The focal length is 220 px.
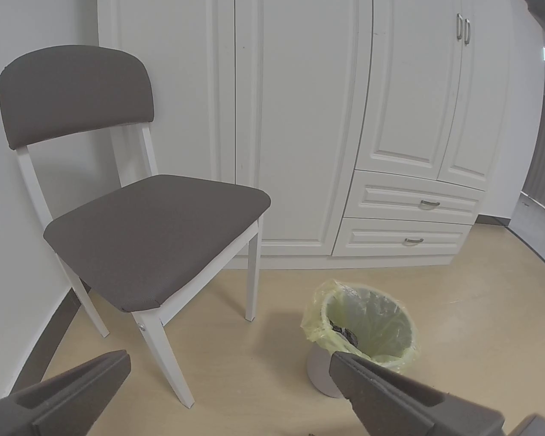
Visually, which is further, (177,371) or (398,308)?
(398,308)

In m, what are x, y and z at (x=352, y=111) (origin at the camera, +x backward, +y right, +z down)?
(-0.661, 0.255, -0.332)

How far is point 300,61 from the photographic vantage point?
0.574 meters

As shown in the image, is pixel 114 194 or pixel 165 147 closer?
pixel 114 194

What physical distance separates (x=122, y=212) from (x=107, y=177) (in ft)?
2.017

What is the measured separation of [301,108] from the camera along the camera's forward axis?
2.093 ft

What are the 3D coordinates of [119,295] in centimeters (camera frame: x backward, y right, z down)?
(-20.3, -17.2, 8.6)

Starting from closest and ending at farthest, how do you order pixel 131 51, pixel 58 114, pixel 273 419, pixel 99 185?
pixel 58 114
pixel 273 419
pixel 131 51
pixel 99 185

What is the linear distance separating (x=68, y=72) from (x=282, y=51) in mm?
533

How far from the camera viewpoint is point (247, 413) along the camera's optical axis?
1.370ft

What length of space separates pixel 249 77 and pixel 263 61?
0.060 m

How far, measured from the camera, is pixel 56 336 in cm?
43.5

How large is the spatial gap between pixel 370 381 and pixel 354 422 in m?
0.607

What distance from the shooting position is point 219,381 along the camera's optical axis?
1.583ft

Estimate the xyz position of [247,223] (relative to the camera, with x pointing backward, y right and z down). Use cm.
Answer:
(-38.7, -4.4, 0.8)

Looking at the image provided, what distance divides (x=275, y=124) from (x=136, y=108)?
392mm

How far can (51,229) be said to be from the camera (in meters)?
0.305

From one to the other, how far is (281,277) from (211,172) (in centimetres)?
50.0

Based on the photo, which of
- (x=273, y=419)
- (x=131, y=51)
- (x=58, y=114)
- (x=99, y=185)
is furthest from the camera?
(x=99, y=185)

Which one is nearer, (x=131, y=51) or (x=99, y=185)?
(x=131, y=51)

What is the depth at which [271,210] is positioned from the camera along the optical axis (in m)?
0.788

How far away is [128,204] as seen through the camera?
407 millimetres

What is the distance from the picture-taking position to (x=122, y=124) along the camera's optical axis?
1.556 ft
